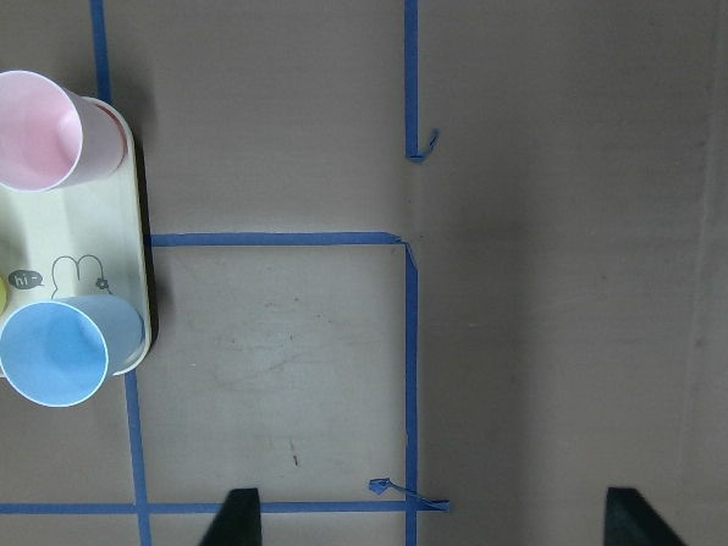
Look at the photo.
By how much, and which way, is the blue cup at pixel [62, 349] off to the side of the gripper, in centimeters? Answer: 27.7 left
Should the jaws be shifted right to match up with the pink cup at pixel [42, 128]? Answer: No.
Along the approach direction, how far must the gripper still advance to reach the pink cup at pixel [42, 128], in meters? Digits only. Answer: 0.292
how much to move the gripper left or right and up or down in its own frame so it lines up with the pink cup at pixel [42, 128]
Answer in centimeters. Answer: 28.6 left / 15.4 up
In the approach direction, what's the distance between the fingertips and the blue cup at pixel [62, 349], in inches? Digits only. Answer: 11.3
